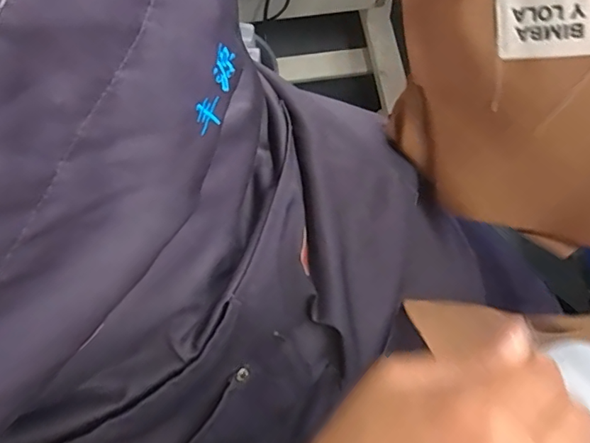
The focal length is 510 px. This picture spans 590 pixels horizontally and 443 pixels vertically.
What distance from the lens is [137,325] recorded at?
0.962ft

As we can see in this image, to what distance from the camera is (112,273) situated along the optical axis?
0.692ft

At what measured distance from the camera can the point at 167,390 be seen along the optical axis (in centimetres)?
30.5

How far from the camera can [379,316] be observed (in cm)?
39.3

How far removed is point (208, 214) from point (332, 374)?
0.573 feet

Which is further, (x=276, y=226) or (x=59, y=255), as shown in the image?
(x=276, y=226)

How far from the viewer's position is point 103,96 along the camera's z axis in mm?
175

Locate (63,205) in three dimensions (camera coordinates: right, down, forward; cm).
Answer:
(-8.0, -0.7, 18.2)

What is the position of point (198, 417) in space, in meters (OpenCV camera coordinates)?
(-0.057, 0.116, 0.338)

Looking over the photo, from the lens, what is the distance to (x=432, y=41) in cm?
32.8

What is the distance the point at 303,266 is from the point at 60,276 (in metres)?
0.18

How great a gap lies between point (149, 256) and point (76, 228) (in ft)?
0.12

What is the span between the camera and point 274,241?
324 millimetres

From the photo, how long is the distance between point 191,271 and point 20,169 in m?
0.14

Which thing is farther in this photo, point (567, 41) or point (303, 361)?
point (303, 361)

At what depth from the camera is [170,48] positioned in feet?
0.61

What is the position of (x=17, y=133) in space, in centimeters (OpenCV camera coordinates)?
(-8.4, -2.8, 15.7)

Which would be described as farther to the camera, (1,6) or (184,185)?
(184,185)

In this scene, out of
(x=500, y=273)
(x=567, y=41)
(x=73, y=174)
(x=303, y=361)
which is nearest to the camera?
(x=73, y=174)

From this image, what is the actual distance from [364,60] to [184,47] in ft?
3.60

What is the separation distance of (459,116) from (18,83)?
0.947 ft

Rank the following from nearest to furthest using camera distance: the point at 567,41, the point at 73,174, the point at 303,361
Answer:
1. the point at 73,174
2. the point at 567,41
3. the point at 303,361

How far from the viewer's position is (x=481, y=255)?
1.435ft
